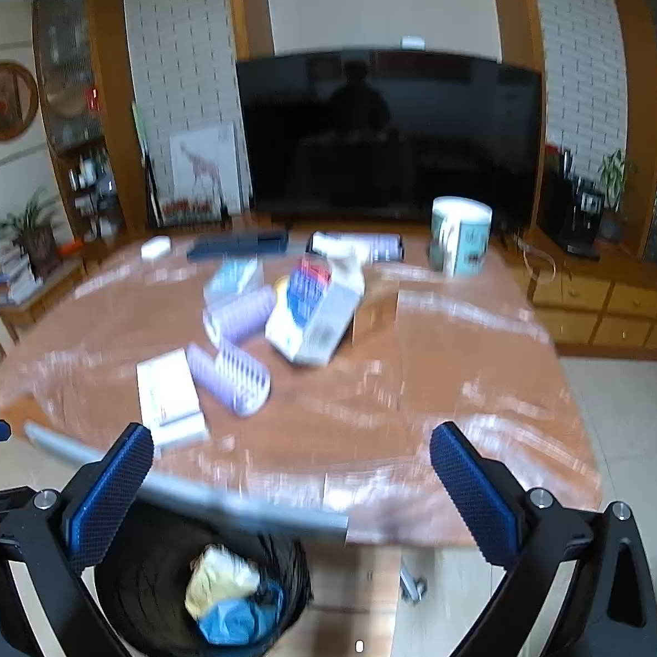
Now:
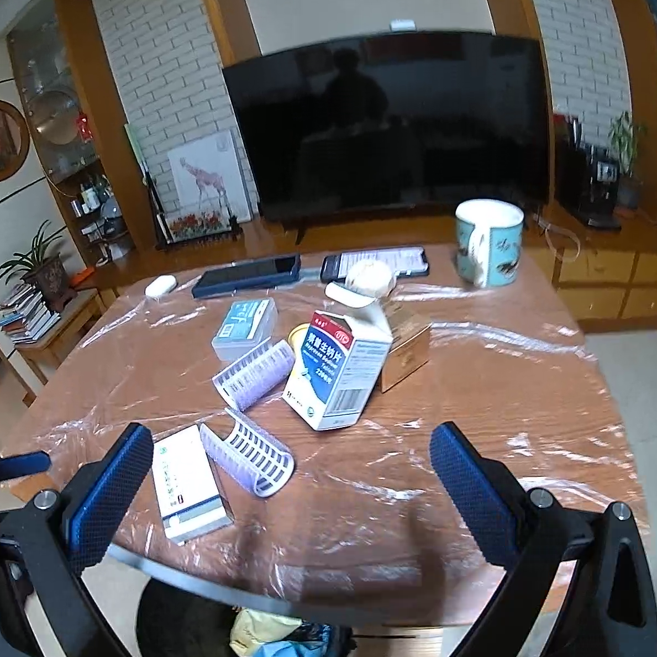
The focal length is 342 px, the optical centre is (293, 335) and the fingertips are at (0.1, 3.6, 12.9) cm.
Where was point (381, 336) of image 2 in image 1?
[355, 286]
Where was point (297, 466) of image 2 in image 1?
[272, 391]
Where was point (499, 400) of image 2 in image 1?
[456, 357]
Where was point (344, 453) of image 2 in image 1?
[315, 386]
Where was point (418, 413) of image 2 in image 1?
[383, 360]
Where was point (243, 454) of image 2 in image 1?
[225, 375]
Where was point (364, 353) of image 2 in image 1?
[339, 298]
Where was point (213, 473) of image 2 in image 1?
[196, 392]
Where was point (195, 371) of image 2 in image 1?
[184, 319]
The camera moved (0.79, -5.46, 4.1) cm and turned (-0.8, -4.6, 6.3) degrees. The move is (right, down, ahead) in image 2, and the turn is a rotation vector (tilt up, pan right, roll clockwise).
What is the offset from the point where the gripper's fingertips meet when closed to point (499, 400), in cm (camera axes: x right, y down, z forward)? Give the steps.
In image 1: (456, 357)
Lens distortion: too large to triangulate
Depth by eye: about 24.4 cm
Right of the camera: about 17.2 cm
Down from the camera: about 5.4 cm
Offset = (right, down, depth) - fingertips = (17.2, 5.4, 24.4) - (0.1, 3.6, 12.9) = (17.1, 1.8, 11.5) cm
Between the fingers? no
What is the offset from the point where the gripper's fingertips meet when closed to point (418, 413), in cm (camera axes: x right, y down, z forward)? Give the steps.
In image 1: (383, 360)
Lens distortion: too large to triangulate
Depth by eye: about 25.9 cm
Right of the camera: about 10.2 cm
Down from the camera: about 6.4 cm
Offset = (right, down, depth) - fingertips = (10.2, 6.4, 25.9) - (0.1, 3.6, 12.9) = (10.1, 2.8, 13.0) cm
Between the fingers? no
